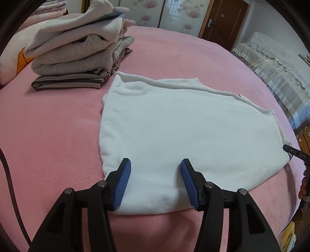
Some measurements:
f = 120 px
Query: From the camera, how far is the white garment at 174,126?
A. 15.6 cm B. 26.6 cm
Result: A
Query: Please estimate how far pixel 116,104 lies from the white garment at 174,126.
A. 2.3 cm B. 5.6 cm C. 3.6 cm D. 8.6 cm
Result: D
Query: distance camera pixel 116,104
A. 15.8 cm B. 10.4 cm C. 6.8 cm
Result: A
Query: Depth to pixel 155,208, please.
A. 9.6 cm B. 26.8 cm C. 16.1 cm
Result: A
